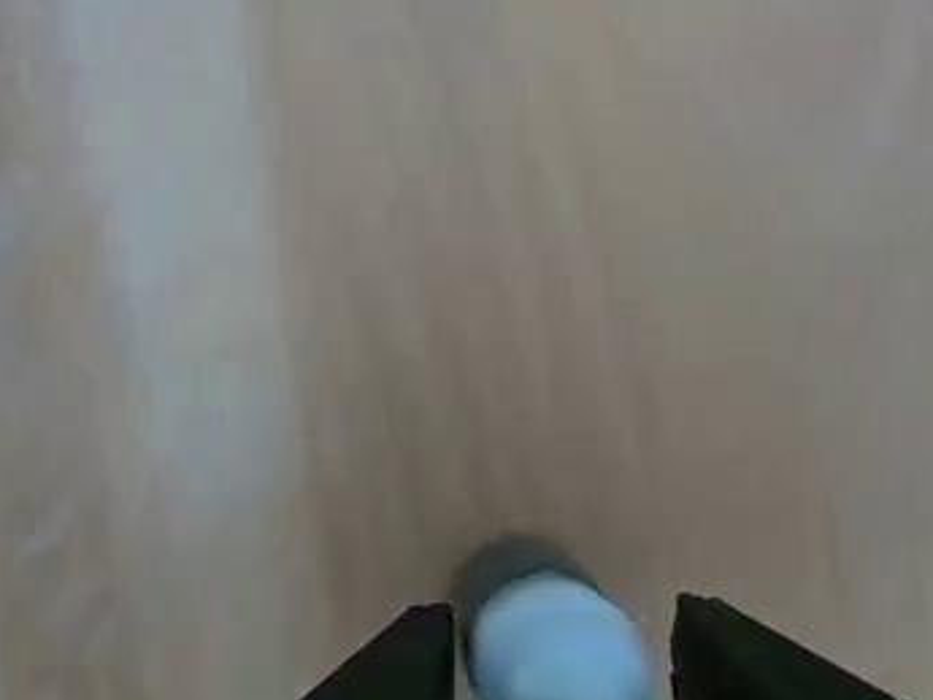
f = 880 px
### In 3D, how far are the fingertips from the small bottle at (555, 666), in m?
about 0.012 metres

